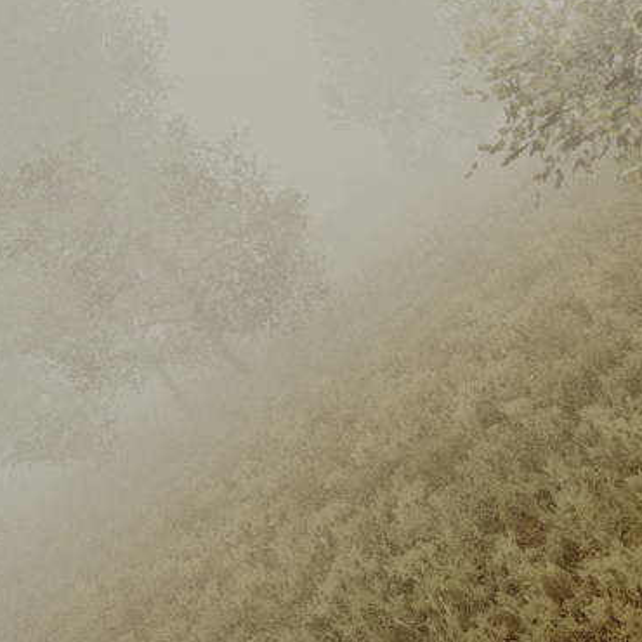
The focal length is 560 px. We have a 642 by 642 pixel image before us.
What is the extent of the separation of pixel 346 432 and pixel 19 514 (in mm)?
25008

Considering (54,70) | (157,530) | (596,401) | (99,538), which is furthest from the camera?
(54,70)

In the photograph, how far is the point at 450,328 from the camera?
966cm

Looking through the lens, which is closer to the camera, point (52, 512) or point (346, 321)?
point (346, 321)

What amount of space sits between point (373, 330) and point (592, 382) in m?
8.05

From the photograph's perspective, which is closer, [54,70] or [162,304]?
[54,70]

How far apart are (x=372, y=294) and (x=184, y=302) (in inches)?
235

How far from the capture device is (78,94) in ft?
54.6

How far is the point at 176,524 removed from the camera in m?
11.0

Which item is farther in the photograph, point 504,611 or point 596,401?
point 596,401

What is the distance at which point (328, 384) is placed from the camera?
1197 cm

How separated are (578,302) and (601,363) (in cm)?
232

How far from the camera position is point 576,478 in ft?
15.3

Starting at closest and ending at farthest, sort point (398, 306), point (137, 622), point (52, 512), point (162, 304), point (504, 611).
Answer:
point (504, 611)
point (137, 622)
point (398, 306)
point (162, 304)
point (52, 512)

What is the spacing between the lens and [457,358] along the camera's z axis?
830cm

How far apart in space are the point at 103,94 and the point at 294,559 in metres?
15.2

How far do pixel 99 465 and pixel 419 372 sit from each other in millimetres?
18912

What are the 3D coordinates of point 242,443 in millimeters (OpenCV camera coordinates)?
(-1592, 2647, 12503)

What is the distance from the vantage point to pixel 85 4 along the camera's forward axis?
1761 cm

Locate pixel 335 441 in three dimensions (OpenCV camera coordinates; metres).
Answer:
(0.32, 2.04, 9.52)

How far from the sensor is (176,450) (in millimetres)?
16938

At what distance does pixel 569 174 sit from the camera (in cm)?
1319
